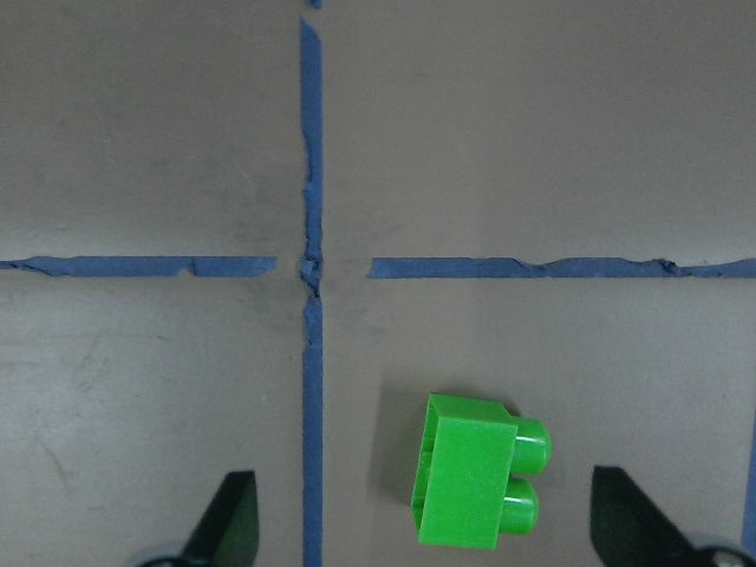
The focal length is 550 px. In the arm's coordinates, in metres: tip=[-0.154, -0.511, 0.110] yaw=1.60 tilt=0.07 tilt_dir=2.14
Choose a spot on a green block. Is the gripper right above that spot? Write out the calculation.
Green block: pixel (468, 499)
Spot straight below the gripper: (391, 379)
Gap right in the picture ≈ 0.033 m
Gap up in the picture ≈ -0.050 m
Picture right, in the arm's axes = (cos(yaw), sin(yaw)) = (cos(1.60), sin(1.60)) = (-0.029, 1.000)
Picture up, in the arm's axes = (-sin(yaw), cos(yaw)) = (-1.000, -0.029)
Move = gap right × picture right + gap up × picture up = 0.033 × (-0.029, 1.000) + (-0.050) × (-1.000, -0.029) = (0.049, 0.034) m
New position = tip + move = (-0.154, -0.511) + (0.049, 0.034) = (-0.105, -0.477) m
Distance to move = √(0.049² + 0.034²) = 0.060 m
Lined up (within 0.02 m)? 0.060 ≥ 0.02, so no
